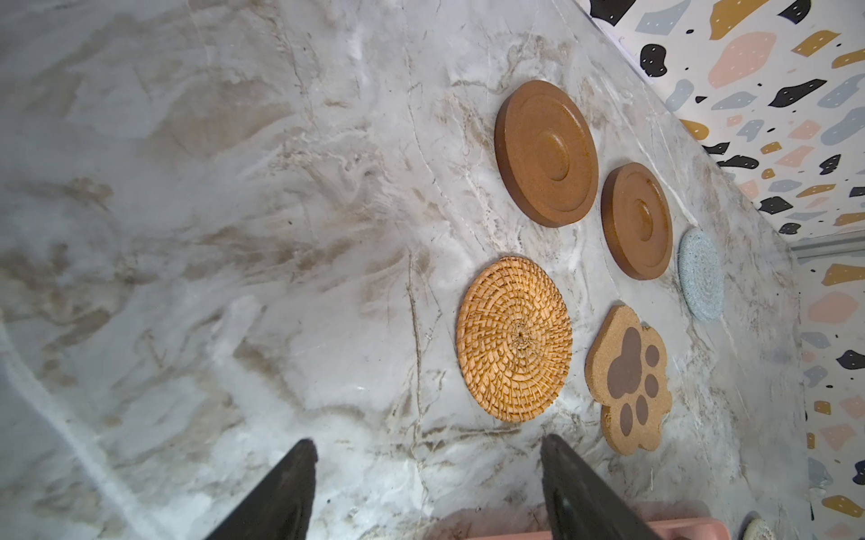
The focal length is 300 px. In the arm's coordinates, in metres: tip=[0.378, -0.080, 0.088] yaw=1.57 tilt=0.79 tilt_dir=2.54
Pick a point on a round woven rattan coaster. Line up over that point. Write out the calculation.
Round woven rattan coaster: pixel (515, 336)
Going straight down, the gripper lands at: (356, 404)
Gap right in the image ≈ 0.108 m
Gap up in the image ≈ 0.031 m
Image right, in the arm's axes = (cos(yaw), sin(yaw)) = (cos(1.57), sin(1.57)) = (0.001, 1.000)
Image up, in the arm's axes = (-sin(yaw), cos(yaw)) = (-1.000, 0.001)
Move = gap right × image right + gap up × image up = 0.108 × (0.001, 1.000) + 0.031 × (-1.000, 0.001) = (-0.031, 0.108) m
Goal = tip + move = (0.378, -0.080) + (-0.031, 0.108) = (0.347, 0.028) m
Distance to move = √((-0.031)² + 0.108²) = 0.112 m
Already lined up (within 0.02 m)? 0.112 ≥ 0.02, so no
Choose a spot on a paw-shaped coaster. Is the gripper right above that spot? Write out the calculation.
Paw-shaped coaster: pixel (626, 362)
Going straight down, the gripper lands at: (356, 404)
Gap right in the image ≈ 0.240 m
Gap up in the image ≈ 0.008 m
Image right, in the arm's axes = (cos(yaw), sin(yaw)) = (cos(1.57), sin(1.57)) = (0.001, 1.000)
Image up, in the arm's axes = (-sin(yaw), cos(yaw)) = (-1.000, 0.001)
Move = gap right × image right + gap up × image up = 0.240 × (0.001, 1.000) + 0.008 × (-1.000, 0.001) = (-0.008, 0.240) m
Goal = tip + move = (0.378, -0.080) + (-0.008, 0.240) = (0.370, 0.160) m
Distance to move = √((-0.008)² + 0.240²) = 0.240 m
Lined up (within 0.02 m)? 0.240 ≥ 0.02, so no
